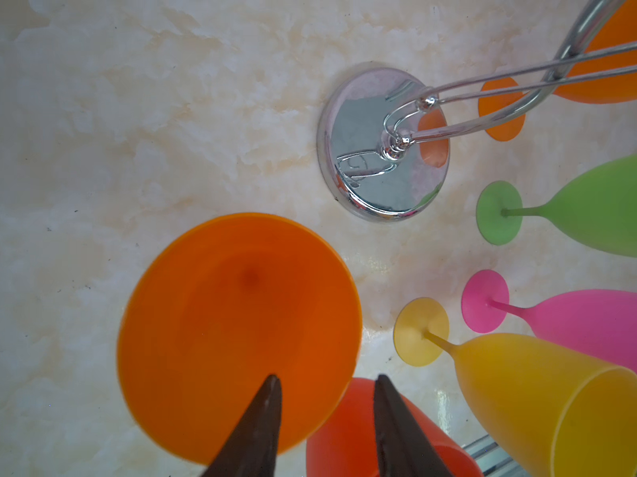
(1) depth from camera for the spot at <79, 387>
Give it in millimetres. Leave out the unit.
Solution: 223
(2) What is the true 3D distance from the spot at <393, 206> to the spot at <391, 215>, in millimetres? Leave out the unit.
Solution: 8
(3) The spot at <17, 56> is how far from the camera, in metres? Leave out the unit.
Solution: 0.205
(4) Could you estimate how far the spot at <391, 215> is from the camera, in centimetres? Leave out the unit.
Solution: 26.9
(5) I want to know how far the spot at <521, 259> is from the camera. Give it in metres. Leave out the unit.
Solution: 0.343
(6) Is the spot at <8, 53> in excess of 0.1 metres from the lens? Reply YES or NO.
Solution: YES
